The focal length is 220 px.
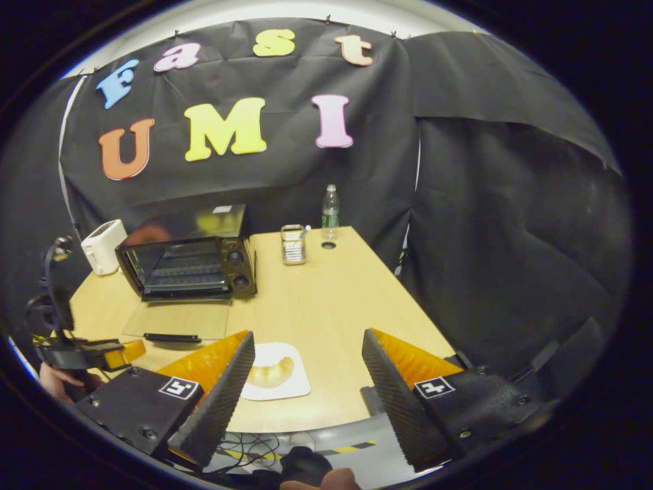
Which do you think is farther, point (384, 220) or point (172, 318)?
point (384, 220)

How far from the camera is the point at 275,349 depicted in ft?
1.226

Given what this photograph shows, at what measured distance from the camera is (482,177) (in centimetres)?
65.0

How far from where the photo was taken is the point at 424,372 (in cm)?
8.0

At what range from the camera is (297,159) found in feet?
2.866

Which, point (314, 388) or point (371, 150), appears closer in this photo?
point (314, 388)

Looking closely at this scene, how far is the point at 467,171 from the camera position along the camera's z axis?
71.4 cm

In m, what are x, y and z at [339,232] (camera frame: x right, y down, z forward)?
(0.053, -0.056, 0.859)

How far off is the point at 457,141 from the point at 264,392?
44.24 inches

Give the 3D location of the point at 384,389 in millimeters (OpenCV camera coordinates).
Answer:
(33, 85, 87)

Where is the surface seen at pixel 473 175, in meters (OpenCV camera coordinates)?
(0.603, -0.320, 0.693)

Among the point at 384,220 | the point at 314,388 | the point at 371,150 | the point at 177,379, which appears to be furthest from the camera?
the point at 384,220

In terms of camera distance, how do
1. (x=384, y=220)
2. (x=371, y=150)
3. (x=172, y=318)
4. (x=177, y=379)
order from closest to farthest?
1. (x=177, y=379)
2. (x=172, y=318)
3. (x=371, y=150)
4. (x=384, y=220)

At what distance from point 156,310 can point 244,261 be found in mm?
313

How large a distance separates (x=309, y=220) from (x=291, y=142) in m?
0.413

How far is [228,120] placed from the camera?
71.5cm

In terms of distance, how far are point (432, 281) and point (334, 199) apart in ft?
2.284

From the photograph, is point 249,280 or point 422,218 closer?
point 249,280

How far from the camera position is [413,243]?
115.0 centimetres

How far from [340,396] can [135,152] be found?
3.879 ft

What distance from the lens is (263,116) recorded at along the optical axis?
0.752m

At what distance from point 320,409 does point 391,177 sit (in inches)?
42.00

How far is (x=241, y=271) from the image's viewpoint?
469 mm
